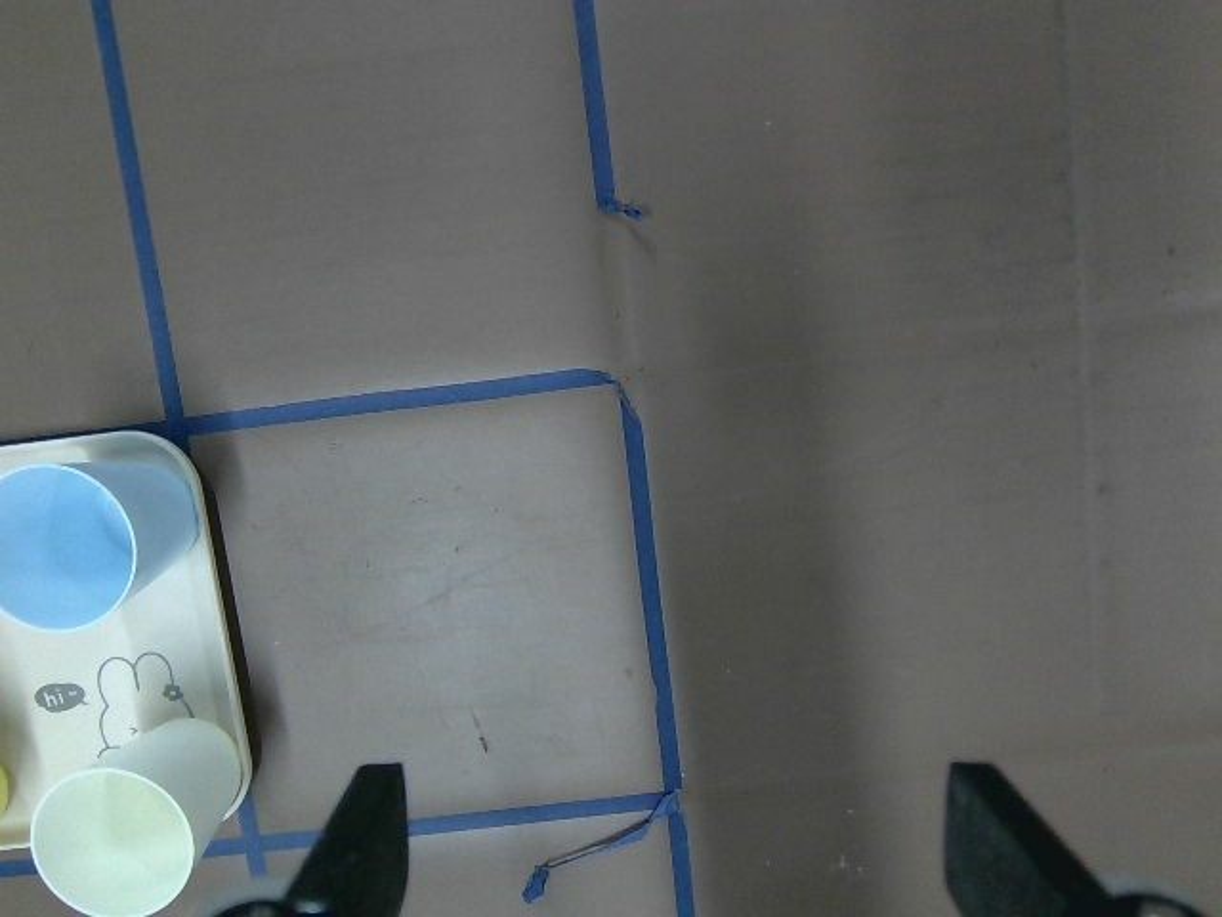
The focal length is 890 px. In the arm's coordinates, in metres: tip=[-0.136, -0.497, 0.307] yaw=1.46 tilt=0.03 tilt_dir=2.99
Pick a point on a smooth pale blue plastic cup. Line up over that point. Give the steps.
Smooth pale blue plastic cup: at (90, 530)
Spot straight below the gripper: (643, 519)
Error right in the image ≈ -0.289 m
Error up in the image ≈ 0.003 m
Image right, in the arm's axes = (cos(yaw), sin(yaw)) = (cos(1.46), sin(1.46)) = (0.111, 0.994)
Image up, in the arm's axes = (-sin(yaw), cos(yaw)) = (-0.994, 0.111)
Move = error right × image right + error up × image up = -0.289 × (0.111, 0.994) + 0.003 × (-0.994, 0.111) = (-0.035, -0.287) m
Goal = tip + move = (-0.136, -0.497) + (-0.035, -0.287) = (-0.171, -0.784) m
Distance to move = √((-0.035)² + (-0.287)²) = 0.289 m
Already lined up (within 0.02 m)? 0.289 ≥ 0.02, so no
